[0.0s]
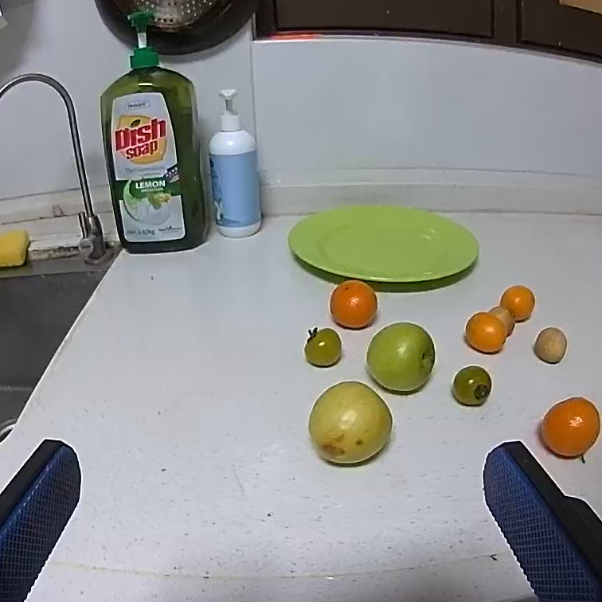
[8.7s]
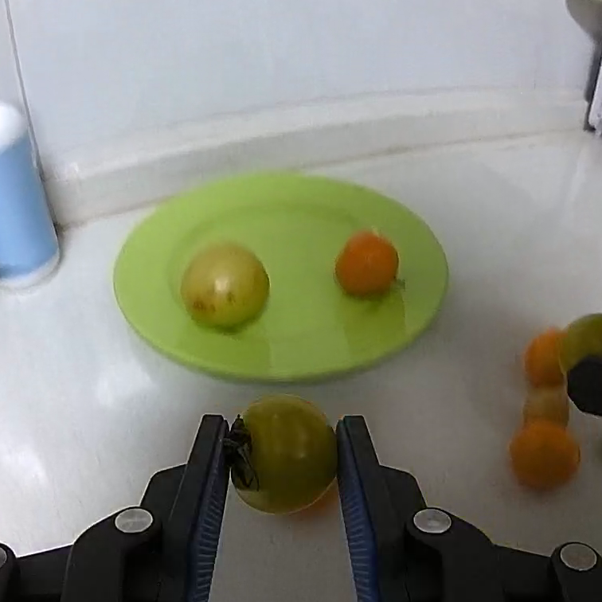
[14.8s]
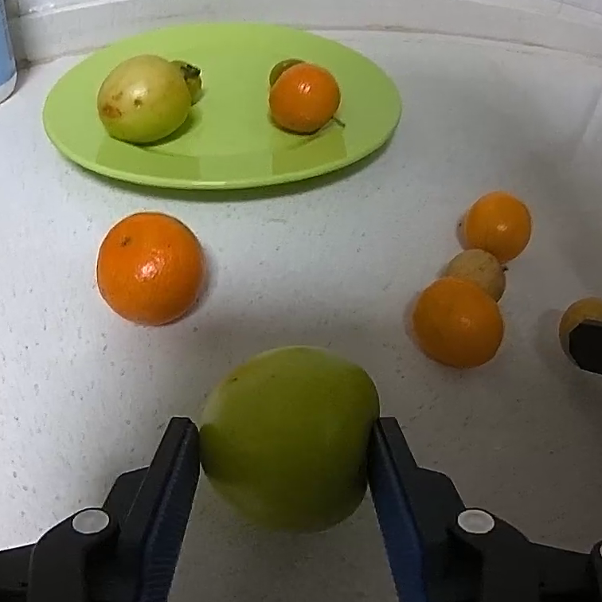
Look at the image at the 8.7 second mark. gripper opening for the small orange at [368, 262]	40 mm
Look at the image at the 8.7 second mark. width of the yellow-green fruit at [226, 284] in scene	48 mm
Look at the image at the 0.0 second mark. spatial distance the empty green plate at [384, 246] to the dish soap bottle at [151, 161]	288 mm
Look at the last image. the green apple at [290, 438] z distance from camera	101 mm
